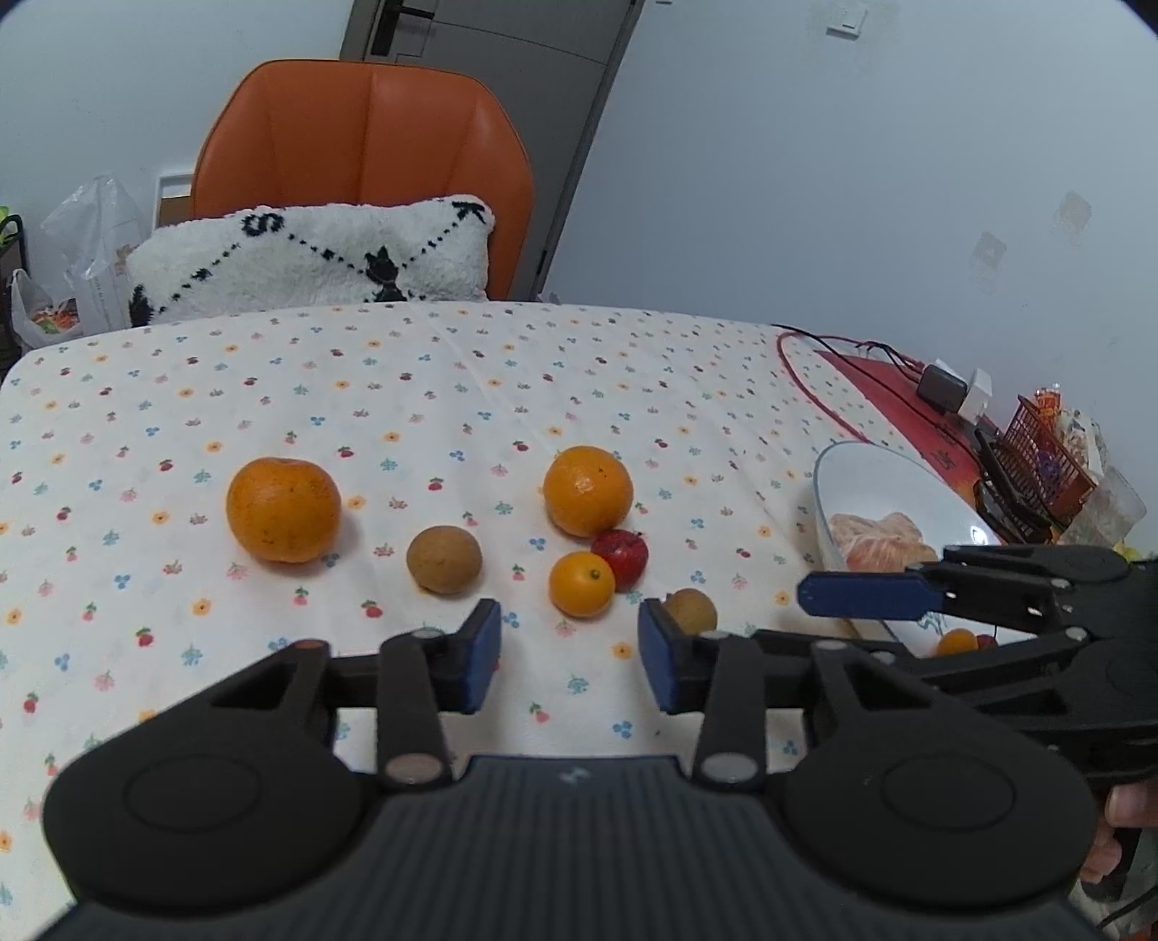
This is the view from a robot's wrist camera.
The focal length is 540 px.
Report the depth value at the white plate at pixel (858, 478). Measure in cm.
31.5 centimetres.
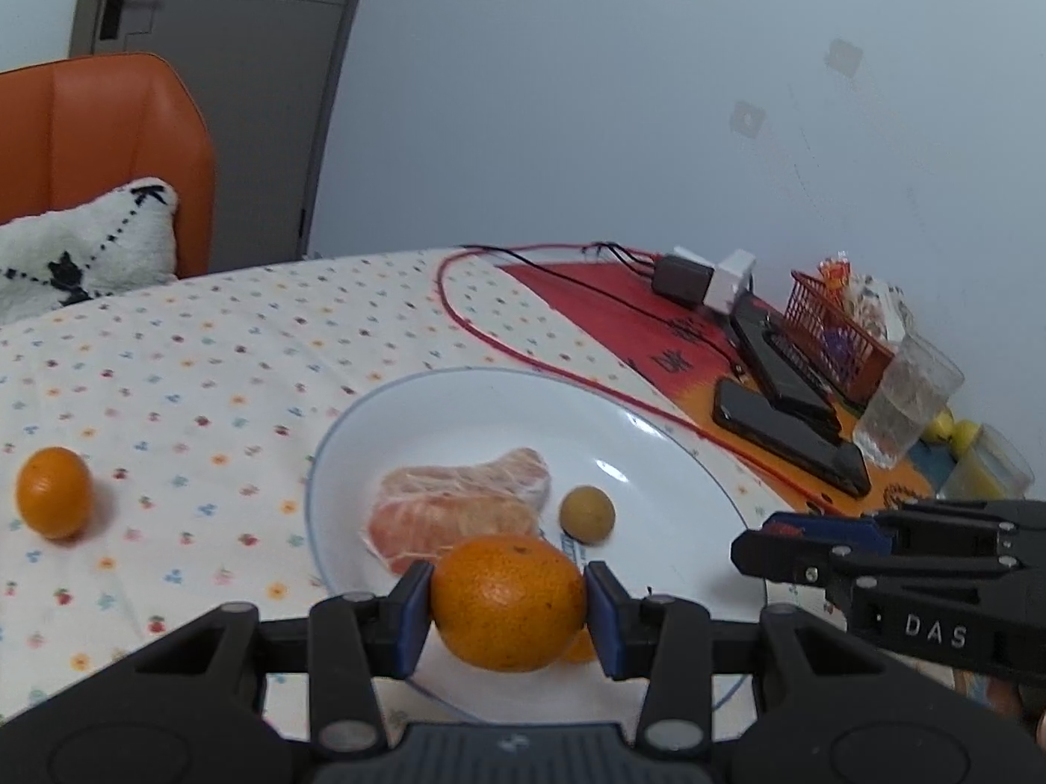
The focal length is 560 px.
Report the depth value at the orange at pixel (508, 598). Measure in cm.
12.7 centimetres.
